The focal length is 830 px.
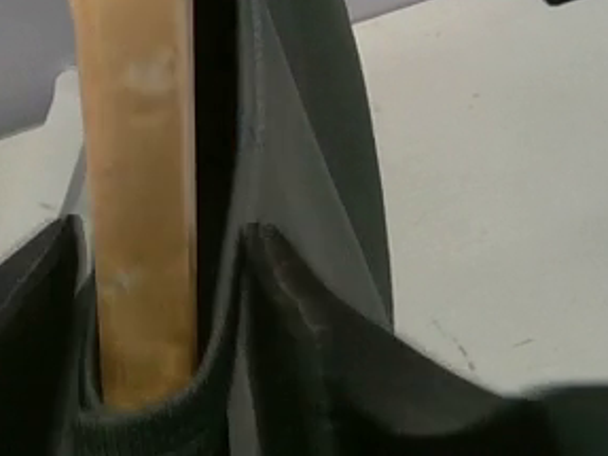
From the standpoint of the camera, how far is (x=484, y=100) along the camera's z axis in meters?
0.538

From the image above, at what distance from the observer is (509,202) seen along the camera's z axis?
50.8 cm

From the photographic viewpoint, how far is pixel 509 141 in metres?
0.525

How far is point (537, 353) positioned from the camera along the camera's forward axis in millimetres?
469

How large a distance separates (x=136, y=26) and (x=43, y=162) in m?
0.408

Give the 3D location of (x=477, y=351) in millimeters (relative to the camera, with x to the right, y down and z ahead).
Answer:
(92, 65, 469)

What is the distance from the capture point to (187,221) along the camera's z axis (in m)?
0.120

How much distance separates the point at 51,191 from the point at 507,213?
269 millimetres

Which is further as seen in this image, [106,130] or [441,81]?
[441,81]

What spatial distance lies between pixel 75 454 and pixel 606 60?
0.503 m

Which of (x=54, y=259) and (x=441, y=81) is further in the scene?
(x=441, y=81)

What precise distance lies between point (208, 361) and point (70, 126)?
39.7cm

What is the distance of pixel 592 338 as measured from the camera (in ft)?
1.555

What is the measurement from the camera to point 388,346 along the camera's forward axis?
3.73 inches

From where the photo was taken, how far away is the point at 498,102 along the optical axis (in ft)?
1.764

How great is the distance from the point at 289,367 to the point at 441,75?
1.556 ft

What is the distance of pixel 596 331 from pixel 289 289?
0.399 meters

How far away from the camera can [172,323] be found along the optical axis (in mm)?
127

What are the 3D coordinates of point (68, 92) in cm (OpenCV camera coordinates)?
(-14.8, -8.5, 50.7)

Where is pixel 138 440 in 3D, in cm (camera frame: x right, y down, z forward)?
(-2.5, 3.2, 12.6)
